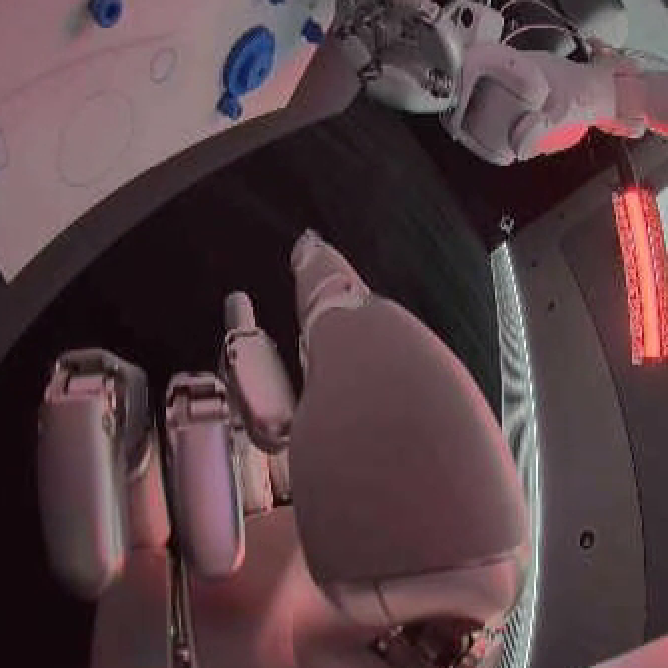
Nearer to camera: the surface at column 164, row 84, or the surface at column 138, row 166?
Measured from the camera, the closer of the surface at column 164, row 84 and the surface at column 138, row 166 is the surface at column 164, row 84.
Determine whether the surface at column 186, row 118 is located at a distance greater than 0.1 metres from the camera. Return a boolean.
True
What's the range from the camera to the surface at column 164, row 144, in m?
By my estimate, the surface at column 164, row 144 is 0.192 metres from the camera.
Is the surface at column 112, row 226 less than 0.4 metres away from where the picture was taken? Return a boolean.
True
